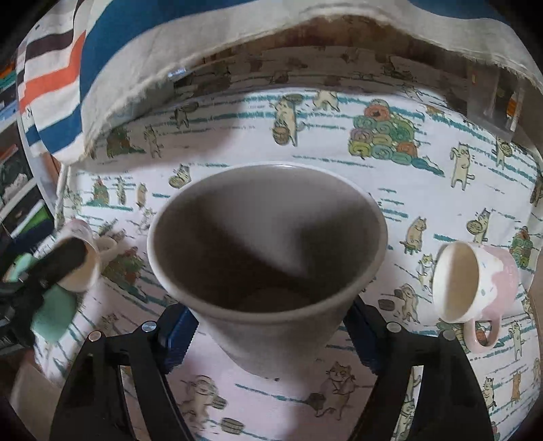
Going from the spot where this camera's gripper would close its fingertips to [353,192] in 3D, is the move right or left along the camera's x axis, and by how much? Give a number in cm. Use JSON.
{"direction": "right", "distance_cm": 3.3}

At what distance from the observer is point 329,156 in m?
0.198

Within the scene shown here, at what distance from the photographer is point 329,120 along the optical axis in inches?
6.97

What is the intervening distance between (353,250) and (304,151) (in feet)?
0.490

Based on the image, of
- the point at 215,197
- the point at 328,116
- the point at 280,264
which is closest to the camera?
the point at 215,197

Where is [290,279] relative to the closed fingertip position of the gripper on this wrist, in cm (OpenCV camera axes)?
(1.1, -0.4, 0.3)

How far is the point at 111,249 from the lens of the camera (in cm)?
21.6

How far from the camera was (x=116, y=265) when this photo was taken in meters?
0.218

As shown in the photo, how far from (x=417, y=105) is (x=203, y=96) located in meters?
0.238

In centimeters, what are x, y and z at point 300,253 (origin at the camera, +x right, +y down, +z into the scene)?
(1.6, 1.4, 11.7)

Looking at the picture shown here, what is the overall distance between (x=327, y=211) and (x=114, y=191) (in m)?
0.397

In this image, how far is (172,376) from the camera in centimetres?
12.3

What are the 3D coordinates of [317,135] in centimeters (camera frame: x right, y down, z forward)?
(4.6, -9.3, 19.0)

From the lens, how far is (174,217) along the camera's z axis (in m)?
0.080

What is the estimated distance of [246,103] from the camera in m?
0.190

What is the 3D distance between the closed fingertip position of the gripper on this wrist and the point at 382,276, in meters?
0.121

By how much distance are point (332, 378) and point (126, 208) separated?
38.7 centimetres

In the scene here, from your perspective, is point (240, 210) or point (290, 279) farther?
point (290, 279)

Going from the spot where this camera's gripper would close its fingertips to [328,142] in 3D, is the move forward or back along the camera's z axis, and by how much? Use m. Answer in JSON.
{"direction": "forward", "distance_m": 0.061}

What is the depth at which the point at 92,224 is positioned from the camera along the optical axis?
1.065 feet

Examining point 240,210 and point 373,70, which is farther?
point 373,70

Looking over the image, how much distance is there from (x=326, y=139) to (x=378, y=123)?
56 millimetres

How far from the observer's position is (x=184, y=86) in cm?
29.8

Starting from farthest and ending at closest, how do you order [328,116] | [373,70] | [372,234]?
[373,70]
[328,116]
[372,234]

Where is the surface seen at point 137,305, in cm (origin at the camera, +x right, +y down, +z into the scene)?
(-14.1, 8.1, 17.5)

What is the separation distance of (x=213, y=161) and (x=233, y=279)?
0.170 meters
